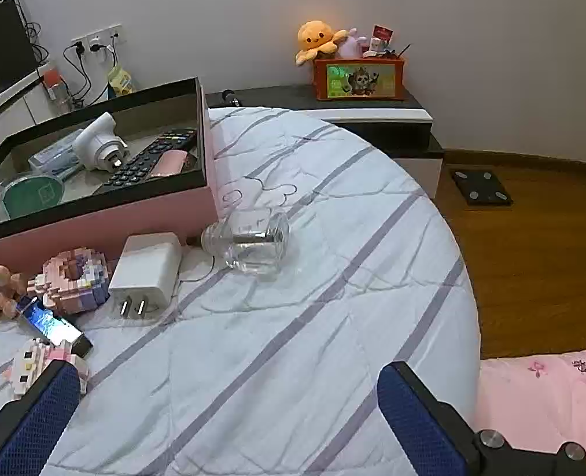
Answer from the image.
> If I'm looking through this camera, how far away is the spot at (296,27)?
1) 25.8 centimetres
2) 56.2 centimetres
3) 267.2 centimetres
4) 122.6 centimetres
4)
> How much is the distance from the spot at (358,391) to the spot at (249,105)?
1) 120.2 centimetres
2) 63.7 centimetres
1)
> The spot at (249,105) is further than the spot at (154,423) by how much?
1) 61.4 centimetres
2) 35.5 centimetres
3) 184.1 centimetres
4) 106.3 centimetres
4)
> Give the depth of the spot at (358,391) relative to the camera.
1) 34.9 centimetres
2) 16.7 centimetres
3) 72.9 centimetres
2)
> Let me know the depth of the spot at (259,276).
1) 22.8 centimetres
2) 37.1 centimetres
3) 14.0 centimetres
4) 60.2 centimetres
1)
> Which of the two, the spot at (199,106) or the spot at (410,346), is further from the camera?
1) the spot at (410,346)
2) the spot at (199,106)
2)
